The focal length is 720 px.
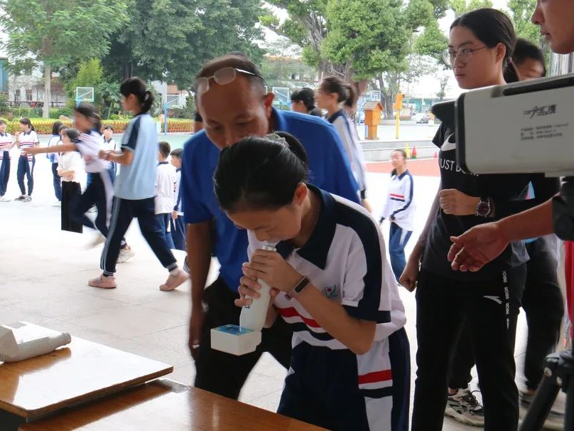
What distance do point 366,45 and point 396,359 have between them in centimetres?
1493

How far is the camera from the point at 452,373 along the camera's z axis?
2927mm

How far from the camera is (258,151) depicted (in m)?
1.39

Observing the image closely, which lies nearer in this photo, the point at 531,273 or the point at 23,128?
the point at 531,273

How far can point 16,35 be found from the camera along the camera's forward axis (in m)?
21.0

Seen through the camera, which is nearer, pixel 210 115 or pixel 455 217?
pixel 210 115

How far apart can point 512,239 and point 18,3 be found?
71.4ft

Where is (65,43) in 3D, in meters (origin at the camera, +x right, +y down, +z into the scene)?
(-6.47, -5.02, 20.75)

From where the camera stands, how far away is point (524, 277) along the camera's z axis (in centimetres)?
226

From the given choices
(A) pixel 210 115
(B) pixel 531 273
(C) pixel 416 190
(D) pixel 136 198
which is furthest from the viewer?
(C) pixel 416 190

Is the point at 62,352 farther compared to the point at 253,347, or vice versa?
the point at 62,352

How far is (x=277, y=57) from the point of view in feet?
65.4

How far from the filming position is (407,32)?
1594 cm

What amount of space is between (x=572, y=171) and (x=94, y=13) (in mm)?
20947

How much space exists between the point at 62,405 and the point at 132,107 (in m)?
3.55

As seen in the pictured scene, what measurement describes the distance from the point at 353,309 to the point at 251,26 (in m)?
19.5

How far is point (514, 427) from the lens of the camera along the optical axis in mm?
2129

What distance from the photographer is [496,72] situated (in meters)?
2.11

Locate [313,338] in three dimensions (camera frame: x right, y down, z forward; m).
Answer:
(0.06, 0.27, 1.60)

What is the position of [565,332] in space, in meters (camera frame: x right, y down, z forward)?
(1.28, 0.54, 3.36)

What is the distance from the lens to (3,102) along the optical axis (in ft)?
75.0

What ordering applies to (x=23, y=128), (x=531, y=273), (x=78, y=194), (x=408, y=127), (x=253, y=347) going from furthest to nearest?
(x=408, y=127), (x=23, y=128), (x=78, y=194), (x=531, y=273), (x=253, y=347)

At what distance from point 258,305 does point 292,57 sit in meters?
18.5
